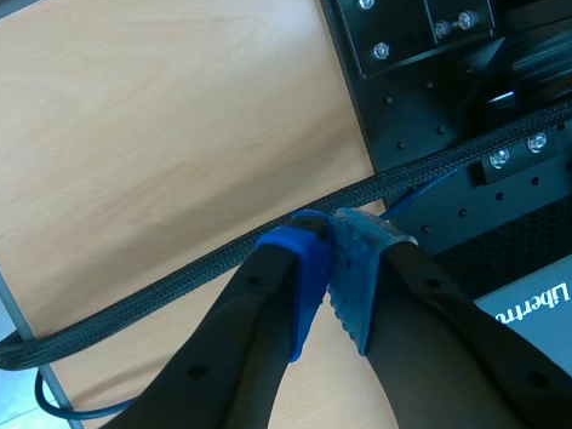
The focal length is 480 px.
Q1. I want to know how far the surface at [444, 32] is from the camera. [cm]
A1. 27.3 cm

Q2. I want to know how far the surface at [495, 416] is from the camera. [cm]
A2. 6.6 cm

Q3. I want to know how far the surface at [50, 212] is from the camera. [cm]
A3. 27.2 cm

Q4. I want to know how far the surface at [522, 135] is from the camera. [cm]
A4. 25.1 cm

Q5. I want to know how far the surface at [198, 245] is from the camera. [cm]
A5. 29.4 cm

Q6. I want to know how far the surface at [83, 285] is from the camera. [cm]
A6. 28.3 cm

